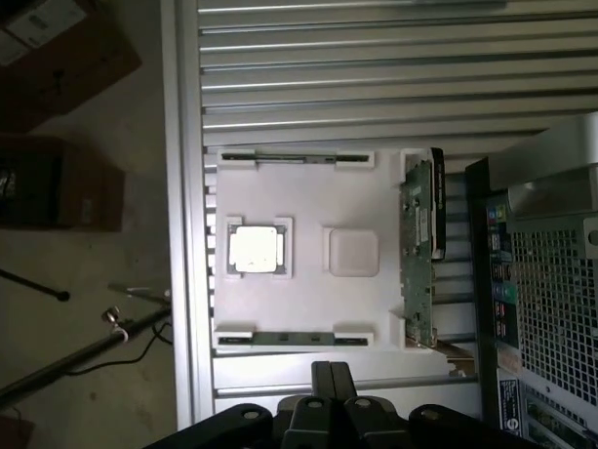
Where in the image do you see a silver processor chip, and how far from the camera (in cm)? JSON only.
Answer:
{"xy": [256, 248], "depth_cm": 35.8}

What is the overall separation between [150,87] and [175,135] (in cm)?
101.8

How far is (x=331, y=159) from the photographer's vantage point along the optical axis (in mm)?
358

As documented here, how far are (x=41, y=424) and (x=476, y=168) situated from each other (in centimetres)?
148.2

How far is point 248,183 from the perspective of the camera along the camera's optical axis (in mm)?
375

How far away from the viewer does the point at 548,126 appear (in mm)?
380

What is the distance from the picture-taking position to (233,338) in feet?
1.148

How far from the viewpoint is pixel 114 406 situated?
1207 millimetres

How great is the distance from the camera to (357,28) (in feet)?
1.281

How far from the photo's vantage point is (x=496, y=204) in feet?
1.119

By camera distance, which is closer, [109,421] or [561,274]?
[561,274]

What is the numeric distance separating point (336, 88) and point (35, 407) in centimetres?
141.1

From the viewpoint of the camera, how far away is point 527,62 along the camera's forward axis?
0.386 meters

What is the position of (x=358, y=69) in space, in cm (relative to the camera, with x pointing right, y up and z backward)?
(6.0, 15.6, -38.8)

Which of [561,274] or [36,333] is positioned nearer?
[561,274]

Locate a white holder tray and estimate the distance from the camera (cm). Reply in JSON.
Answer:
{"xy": [302, 195], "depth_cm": 37.3}

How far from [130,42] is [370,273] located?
136.6 centimetres

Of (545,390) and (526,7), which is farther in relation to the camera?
(526,7)

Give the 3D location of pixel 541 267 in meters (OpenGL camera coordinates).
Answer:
(0.182, -0.033, -0.284)
